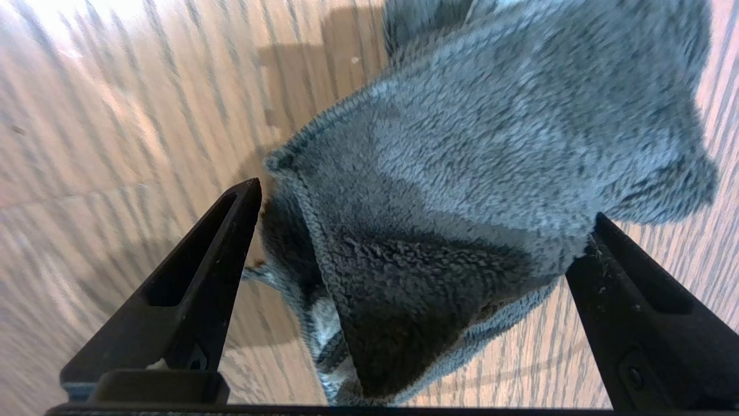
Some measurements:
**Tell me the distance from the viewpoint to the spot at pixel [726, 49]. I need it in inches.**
5.0

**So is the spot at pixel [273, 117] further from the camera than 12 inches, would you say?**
No

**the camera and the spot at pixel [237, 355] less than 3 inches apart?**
No

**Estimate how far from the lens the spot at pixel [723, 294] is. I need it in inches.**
7.0

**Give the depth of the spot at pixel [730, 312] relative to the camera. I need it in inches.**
7.2

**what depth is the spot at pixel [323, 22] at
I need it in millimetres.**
110

